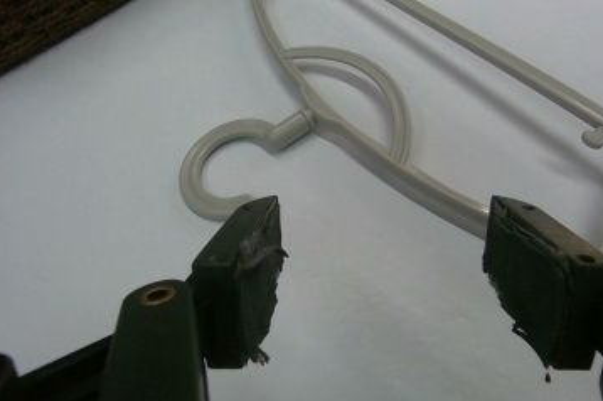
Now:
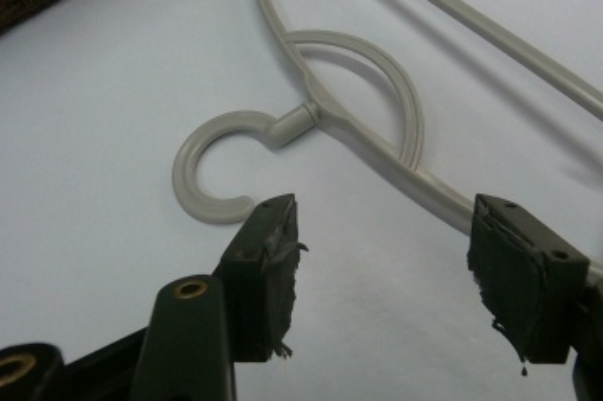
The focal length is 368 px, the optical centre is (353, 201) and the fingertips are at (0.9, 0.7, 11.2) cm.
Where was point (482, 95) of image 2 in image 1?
[466, 98]
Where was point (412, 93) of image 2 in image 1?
[400, 99]
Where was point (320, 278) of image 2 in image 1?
[313, 274]
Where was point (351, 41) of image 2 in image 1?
[343, 54]
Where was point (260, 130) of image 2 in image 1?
[260, 136]
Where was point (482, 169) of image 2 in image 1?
[468, 164]
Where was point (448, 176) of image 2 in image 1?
[437, 171]
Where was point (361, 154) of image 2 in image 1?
[354, 155]
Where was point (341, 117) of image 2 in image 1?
[334, 121]
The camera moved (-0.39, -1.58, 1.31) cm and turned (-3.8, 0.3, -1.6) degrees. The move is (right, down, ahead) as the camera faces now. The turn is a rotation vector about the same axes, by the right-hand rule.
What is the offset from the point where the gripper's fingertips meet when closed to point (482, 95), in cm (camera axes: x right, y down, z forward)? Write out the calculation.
Match in image 1: (466, 98)
Lens distortion: small
Corrected for the turn = (466, 98) rotated by (3.8, -0.3, 1.6) degrees = (469, 75)
Disparity in y = 75 - 95 = -20 px
Pixels from centre = 75 - 201 = -126 px
Depth = (focal length × move down - pixels from centre × move ahead) / disparity = (368 × (-1.58) - (-126) × 1.31) / (-20) = (-581.44 - (-165.06)) / (-20) = -416.38 / (-20) = 20.8 cm
Right of the camera ≈ 7.4 cm
Down from the camera ≈ -6.1 cm
From the fingertips = (right, down, depth) - fingertips = (7.4, -6.1, 20.8) - (0.9, 0.7, 11.2) = (6.5, -6.8, 9.6) cm
Between the fingers? no
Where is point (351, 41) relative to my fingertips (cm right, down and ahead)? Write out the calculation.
Match in image 1: (343, 54)
Lens distortion: small
Corrected for the turn = (343, 54) rotated by (3.8, -0.3, 1.6) degrees = (345, 25)
Disparity in y = 25 - 41 = -16 px
Pixels from centre = 25 - 201 = -176 px
Depth = (focal length × move down - pixels from centre × move ahead) / disparity = (368 × (-1.58) - (-176) × 1.31) / (-16) = (-581.44 - (-230.56)) / (-16) = -350.88 / (-16) = 21.9 cm
Right of the camera = (x - centre x) × depth / focal length = (351 - 353) × 21.9 / 368 = -0.1 cm
Down from the camera = (y - centre y) × depth / focal length = (41 - 201) × 21.9 / 368 = -9.5 cm
From the fingertips = (right, down, depth) - fingertips = (-0.1, -9.5, 21.9) - (0.9, 0.7, 11.2) = (-1.0, -10.2, 10.7) cm
Between the fingers? no
